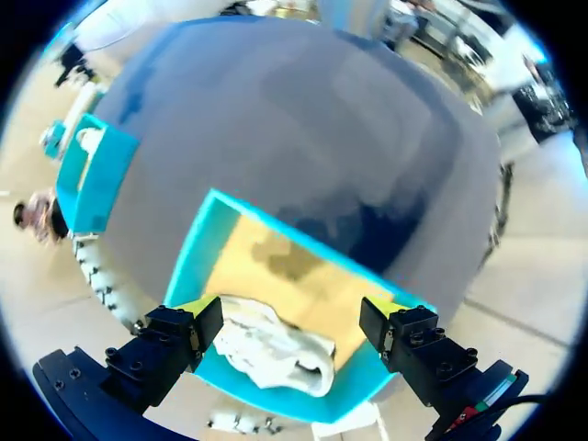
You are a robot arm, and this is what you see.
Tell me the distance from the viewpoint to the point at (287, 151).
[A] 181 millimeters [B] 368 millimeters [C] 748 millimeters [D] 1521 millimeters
B
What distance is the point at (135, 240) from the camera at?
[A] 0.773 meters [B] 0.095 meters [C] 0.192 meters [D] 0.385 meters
D
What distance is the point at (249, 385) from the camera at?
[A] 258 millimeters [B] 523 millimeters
A
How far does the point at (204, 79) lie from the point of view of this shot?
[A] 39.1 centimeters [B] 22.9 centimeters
A
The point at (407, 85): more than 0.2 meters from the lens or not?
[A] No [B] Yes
B
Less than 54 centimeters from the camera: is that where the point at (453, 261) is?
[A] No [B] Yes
B
